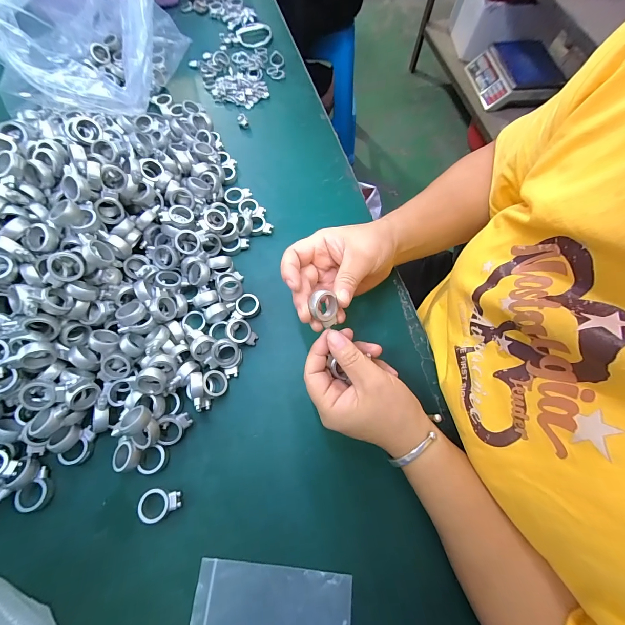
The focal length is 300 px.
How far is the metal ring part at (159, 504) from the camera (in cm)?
26.4
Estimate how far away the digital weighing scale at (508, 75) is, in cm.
117.1
